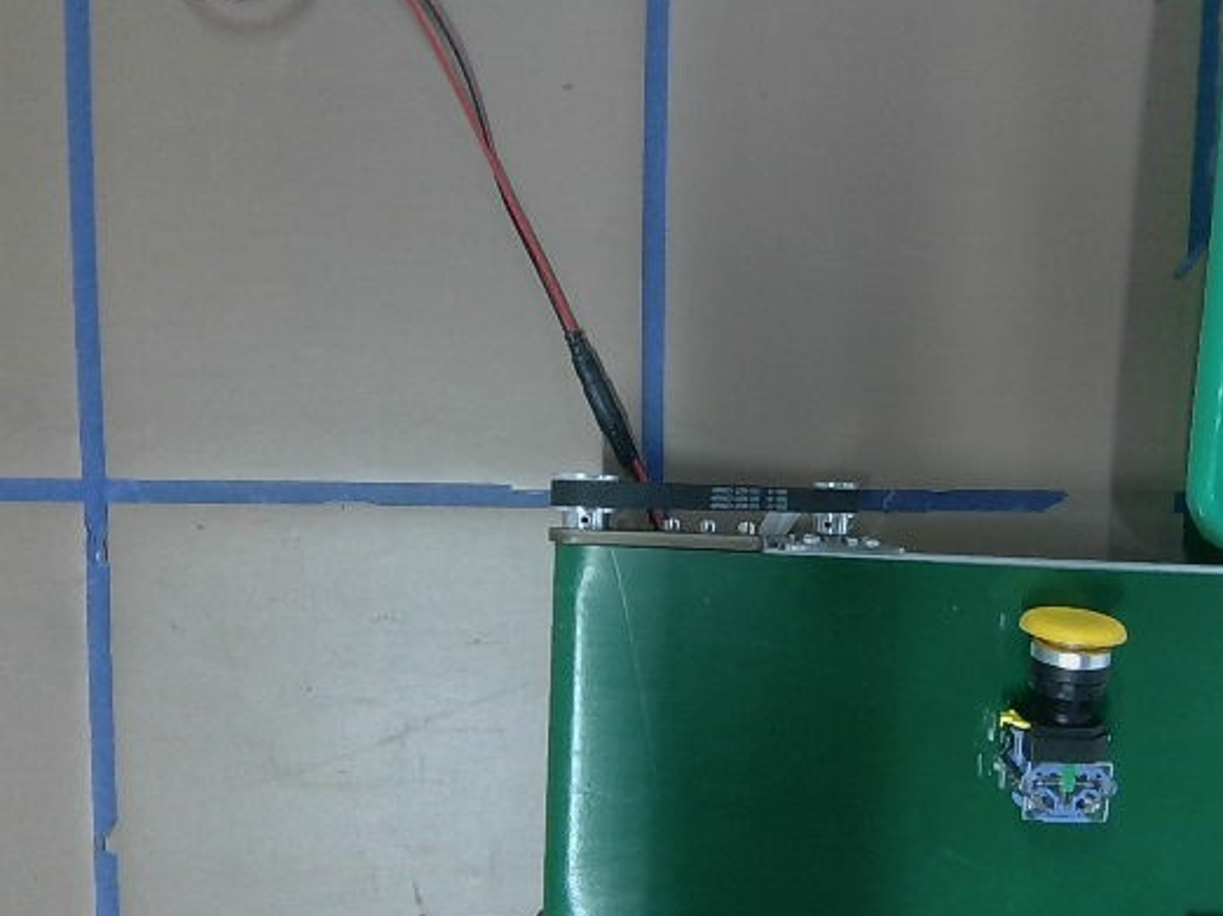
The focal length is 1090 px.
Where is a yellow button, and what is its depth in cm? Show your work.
Pixel: (1060, 626)
Endpoints: (1022, 629), (1125, 629)
Size in the image = 1125 - 1022 = 103 px
True size ~ 4.1 cm
Distance from the camera = focal length * true size / size in the image = 1090 * 4.1 / 103 = 43.4 cm
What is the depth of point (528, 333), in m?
0.472
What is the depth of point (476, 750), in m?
0.485
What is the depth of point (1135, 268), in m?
0.488
